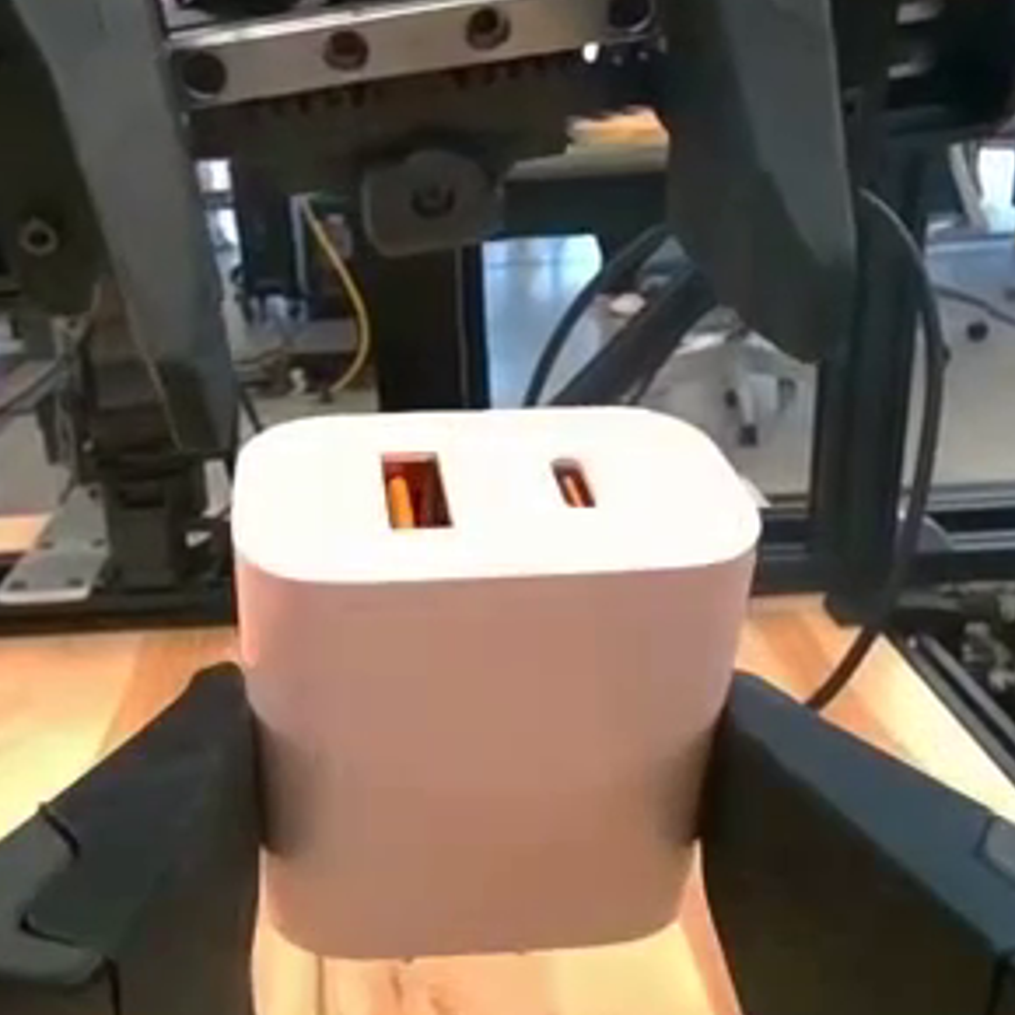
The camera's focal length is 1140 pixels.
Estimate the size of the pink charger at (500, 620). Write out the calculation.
Actual span ≈ 5.0 cm
Edge pixels: (488, 415), (520, 946)
Span in pixels = √((520 - 488)² + (946 - 415)²) = 532 px
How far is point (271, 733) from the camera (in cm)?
9.4
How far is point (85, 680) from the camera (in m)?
0.54
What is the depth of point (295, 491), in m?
0.10
